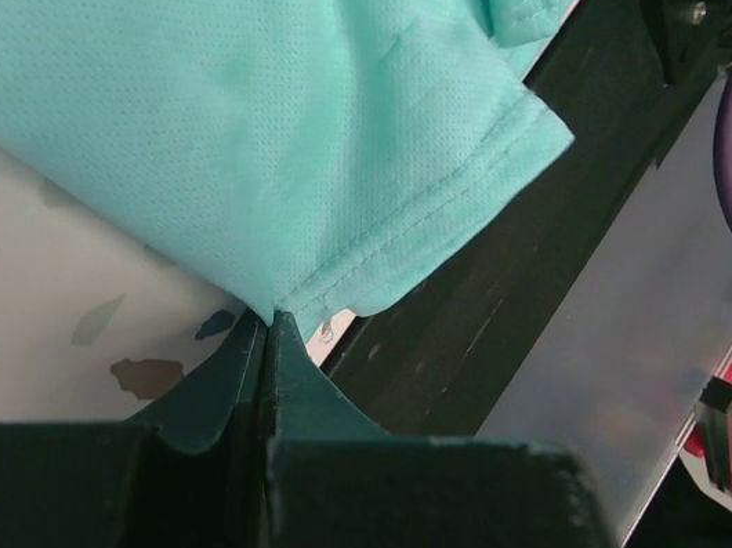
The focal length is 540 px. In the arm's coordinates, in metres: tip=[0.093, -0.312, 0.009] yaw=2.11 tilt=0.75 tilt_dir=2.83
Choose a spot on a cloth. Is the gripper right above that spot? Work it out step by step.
Cloth: pixel (267, 80)
Where the gripper would land: (262, 314)
Error right in the picture ~ -0.002 m
Error up in the picture ~ 0.064 m
Picture right, in the arm's axes = (cos(yaw), sin(yaw)) = (cos(2.11), sin(2.11)) = (-0.513, 0.858)
Picture up, in the arm's axes = (-sin(yaw), cos(yaw)) = (-0.858, -0.513)
Move = error right * picture right + error up * picture up = -0.002 * (-0.513, 0.858) + 0.064 * (-0.858, -0.513) = (-0.054, -0.035) m
Target = tip + move = (0.093, -0.312) + (-0.054, -0.035) = (0.039, -0.347) m
Length of the move = sqrt((-0.054)**2 + (-0.035)**2) = 0.064 m
Lined up (within 0.02 m)? 0.064 >= 0.02, so no
